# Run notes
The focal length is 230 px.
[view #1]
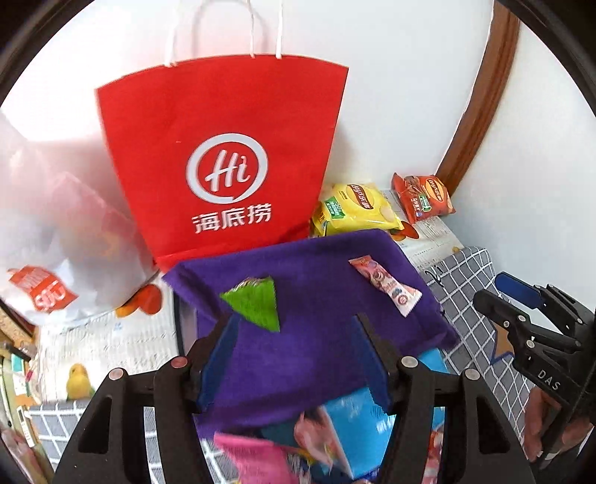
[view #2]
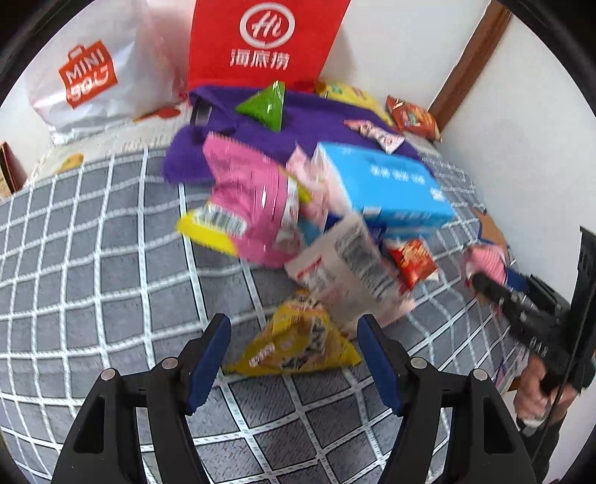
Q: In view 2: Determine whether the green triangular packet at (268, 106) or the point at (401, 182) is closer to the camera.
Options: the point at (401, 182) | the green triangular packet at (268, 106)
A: the point at (401, 182)
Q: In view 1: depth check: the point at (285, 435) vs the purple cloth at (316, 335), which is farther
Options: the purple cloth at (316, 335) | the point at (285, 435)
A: the purple cloth at (316, 335)
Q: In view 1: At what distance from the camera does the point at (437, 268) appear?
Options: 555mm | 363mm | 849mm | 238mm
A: 363mm
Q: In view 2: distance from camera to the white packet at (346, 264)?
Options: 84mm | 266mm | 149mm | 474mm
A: 149mm
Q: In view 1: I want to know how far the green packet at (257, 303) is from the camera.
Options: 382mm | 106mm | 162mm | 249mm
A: 249mm
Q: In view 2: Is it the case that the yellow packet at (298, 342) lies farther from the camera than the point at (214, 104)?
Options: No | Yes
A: No
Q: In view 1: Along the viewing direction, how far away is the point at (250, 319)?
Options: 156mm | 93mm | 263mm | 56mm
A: 263mm
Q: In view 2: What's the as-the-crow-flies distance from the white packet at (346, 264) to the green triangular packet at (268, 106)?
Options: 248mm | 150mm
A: 248mm
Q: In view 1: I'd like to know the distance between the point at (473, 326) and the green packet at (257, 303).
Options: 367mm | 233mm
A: 367mm
